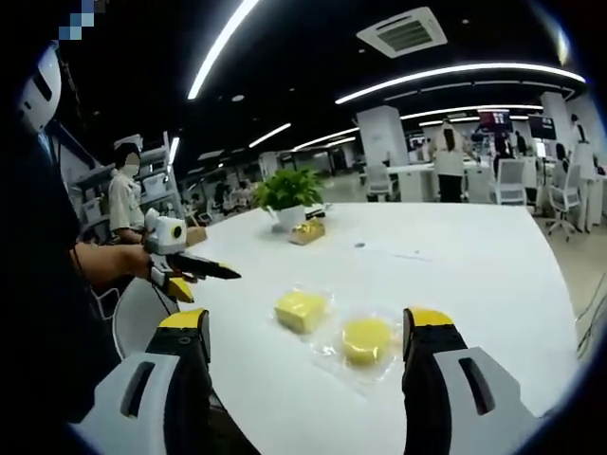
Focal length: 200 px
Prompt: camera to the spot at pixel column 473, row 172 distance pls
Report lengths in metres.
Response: Around 1.962 metres.

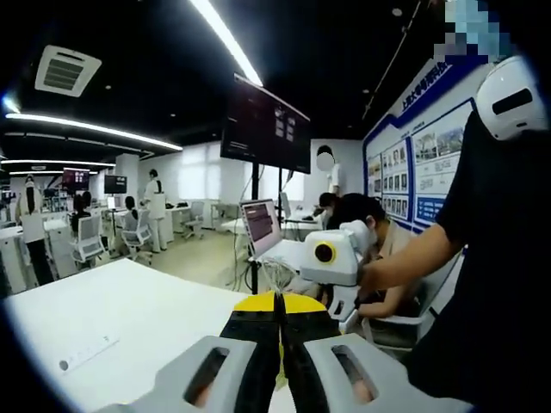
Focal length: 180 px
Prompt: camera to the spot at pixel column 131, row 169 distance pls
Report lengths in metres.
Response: Around 4.634 metres.

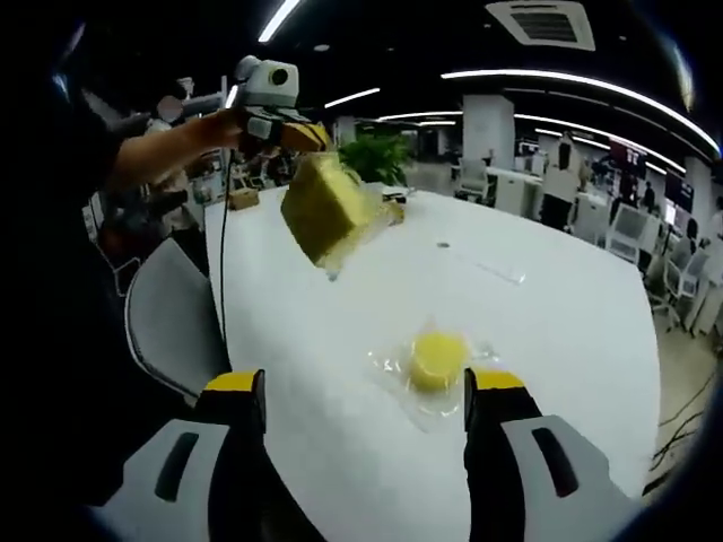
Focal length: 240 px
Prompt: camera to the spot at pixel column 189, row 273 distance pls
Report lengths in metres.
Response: Around 0.463 metres.

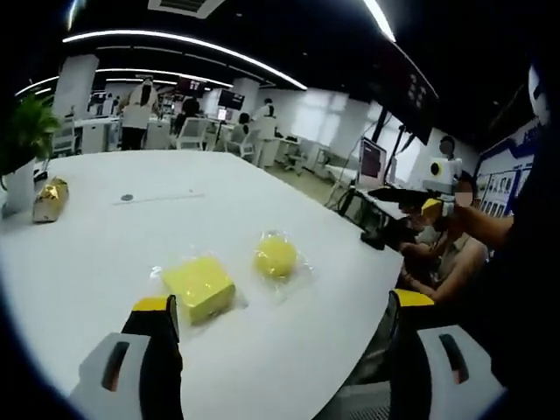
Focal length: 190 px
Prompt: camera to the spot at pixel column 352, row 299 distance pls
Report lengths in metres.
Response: Around 0.320 metres.

